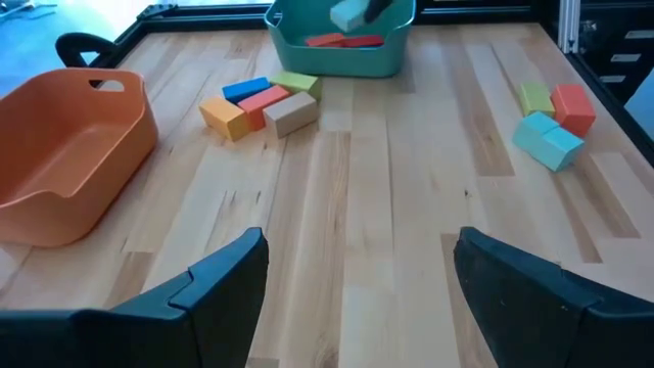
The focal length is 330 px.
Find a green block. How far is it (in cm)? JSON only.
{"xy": [296, 82], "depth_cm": 44.1}
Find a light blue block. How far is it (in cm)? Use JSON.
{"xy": [536, 124], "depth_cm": 36.1}
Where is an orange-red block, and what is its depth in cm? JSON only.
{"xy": [573, 106], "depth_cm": 37.5}
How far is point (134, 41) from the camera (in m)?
0.61
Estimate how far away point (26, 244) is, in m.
0.33
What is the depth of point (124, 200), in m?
0.36
